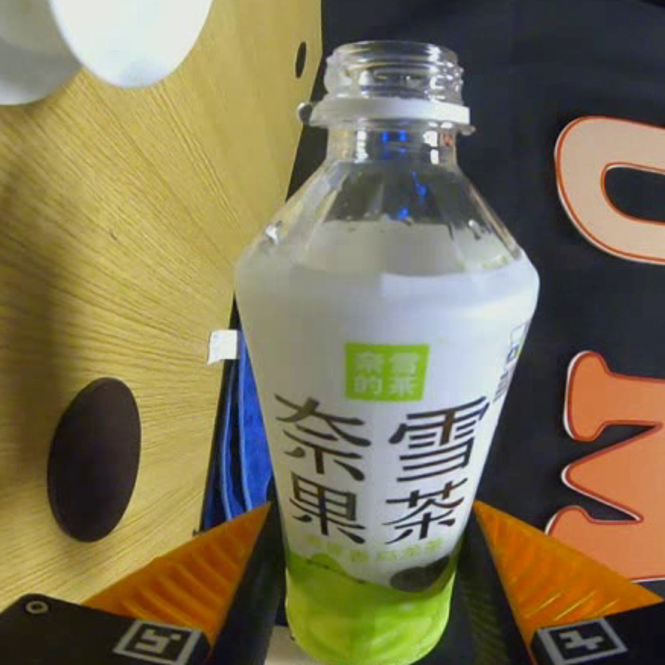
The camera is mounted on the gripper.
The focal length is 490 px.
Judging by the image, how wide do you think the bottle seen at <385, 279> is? My estimate is 5cm.
